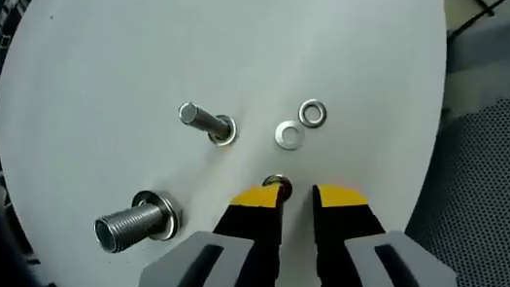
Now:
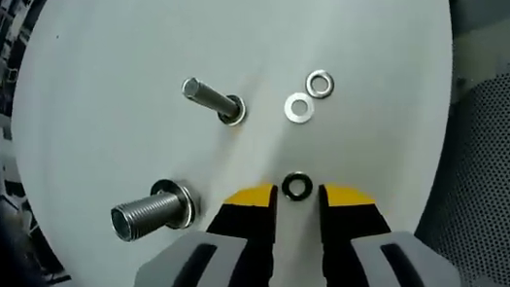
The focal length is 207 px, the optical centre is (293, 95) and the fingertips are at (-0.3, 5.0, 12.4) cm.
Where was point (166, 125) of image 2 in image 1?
[153, 135]
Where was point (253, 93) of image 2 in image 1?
[243, 115]
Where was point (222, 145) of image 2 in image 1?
[210, 162]
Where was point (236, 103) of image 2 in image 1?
[227, 124]
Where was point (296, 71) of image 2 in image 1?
[288, 97]
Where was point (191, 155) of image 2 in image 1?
[176, 168]
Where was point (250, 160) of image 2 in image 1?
[236, 180]
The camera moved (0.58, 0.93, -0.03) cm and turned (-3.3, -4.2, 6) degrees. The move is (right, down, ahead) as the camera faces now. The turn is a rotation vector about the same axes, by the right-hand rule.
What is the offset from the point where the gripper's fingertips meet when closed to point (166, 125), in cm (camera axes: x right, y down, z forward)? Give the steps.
Same point in image 1: (153, 135)
Lens distortion: too large to triangulate
Estimated depth ≈ 13.8 cm
Right of the camera ≈ -10.0 cm
Down from the camera ≈ 2.4 cm
From the fingertips = (right, down, depth) − fingertips = (-10.0, 2.4, 13.8) − (-0.3, 5.0, 12.4) = (-9.7, -2.6, 1.4) cm
Is that point where the fingertips would close? no
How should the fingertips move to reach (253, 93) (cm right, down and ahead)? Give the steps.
Same point in image 1: (243, 115)
Lens distortion: small
Without the rotation = (243, 115) rotated by (3.3, 4.2, -6) degrees = (261, 107)
Disparity in y = 107 − 93 = 14 px
Pixels from centre = 107 − 95 = 12 px
Depth = (focal length × move down − pixels from centre × move ahead) / disparity = (207 × 0.93 − 12 × (-0.03)) / 14 = (192.51 − (-0.36)) / 14 = 192.87 / 14 = 13.8 cm
Right of the camera = (x − centre x) × depth / focal length = (253 − 293) × 13.8 / 207 = -2.7 cm
Down from the camera = (y − centre y) × depth / focal length = (93 − 95) × 13.8 / 207 = -0.1 cm
From the fingertips = (right, down, depth) − fingertips = (-2.7, -0.1, 13.8) − (-0.3, 5.0, 12.4) = (-2.4, -5.1, 1.4) cm
Is that point where the fingertips would close? no
